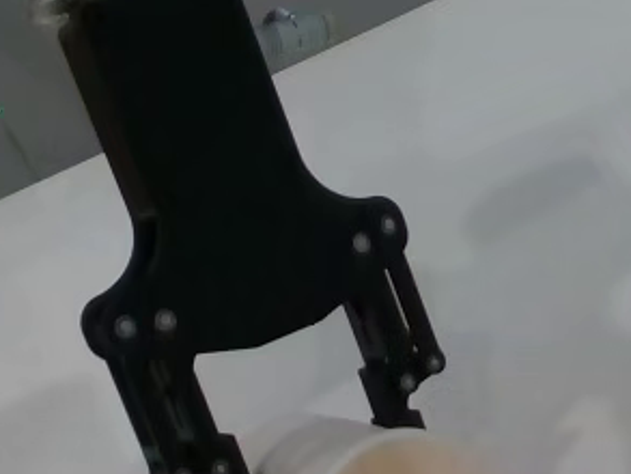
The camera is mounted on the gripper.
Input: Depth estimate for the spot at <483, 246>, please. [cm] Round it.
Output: 54 cm
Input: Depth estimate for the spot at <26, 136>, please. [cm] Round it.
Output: 188 cm
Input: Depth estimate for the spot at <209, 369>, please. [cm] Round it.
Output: 54 cm
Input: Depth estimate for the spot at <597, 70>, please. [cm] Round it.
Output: 64 cm
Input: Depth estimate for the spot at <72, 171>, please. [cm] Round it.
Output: 76 cm
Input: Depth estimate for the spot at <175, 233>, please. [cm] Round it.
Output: 31 cm
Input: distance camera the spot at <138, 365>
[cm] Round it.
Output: 31 cm
